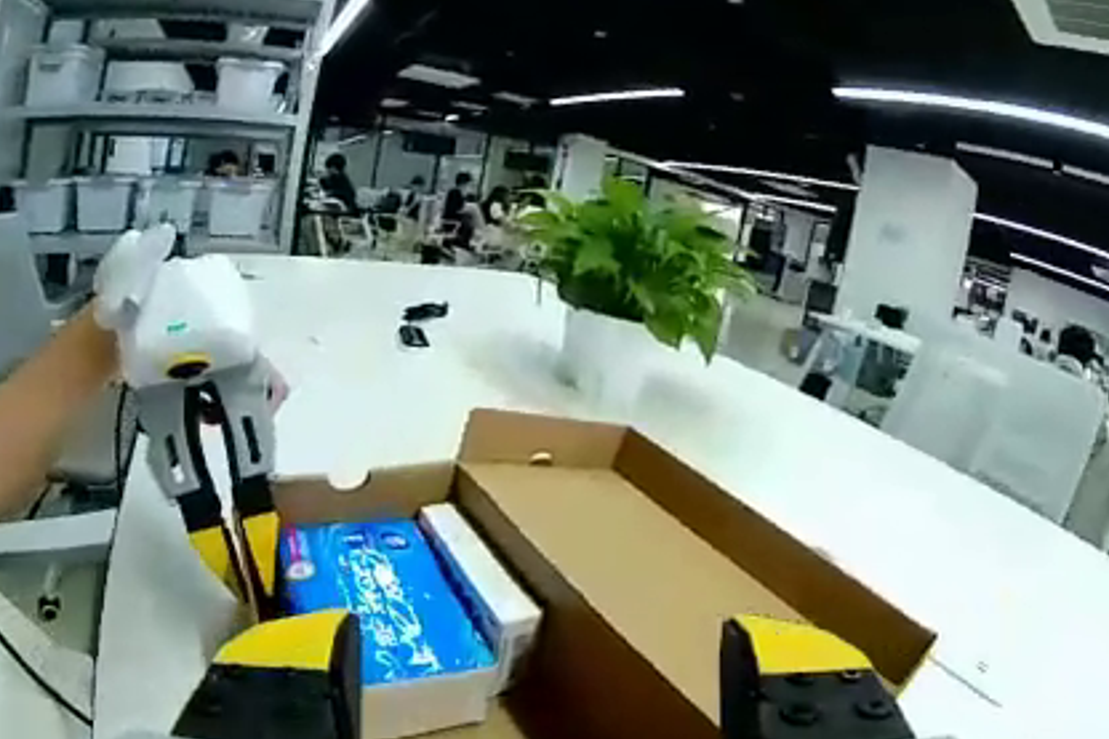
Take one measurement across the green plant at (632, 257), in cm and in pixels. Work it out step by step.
Physical size ≈ 18.3 cm
Edges: (609, 316), (655, 202)
Apparent size = √((655 − 609)² + (316 − 202)²) = 123 px
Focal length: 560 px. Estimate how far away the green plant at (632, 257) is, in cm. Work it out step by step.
Depth = focal length × physical size / apparent size = 560 × 18.3 / 123 = 83.3 cm
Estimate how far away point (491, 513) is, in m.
0.340
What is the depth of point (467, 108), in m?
5.248
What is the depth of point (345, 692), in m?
0.084
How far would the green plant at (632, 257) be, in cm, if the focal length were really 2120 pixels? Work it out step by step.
Depth = focal length × physical size / apparent size = 2120 × 18.3 / 123 = 315.4 cm
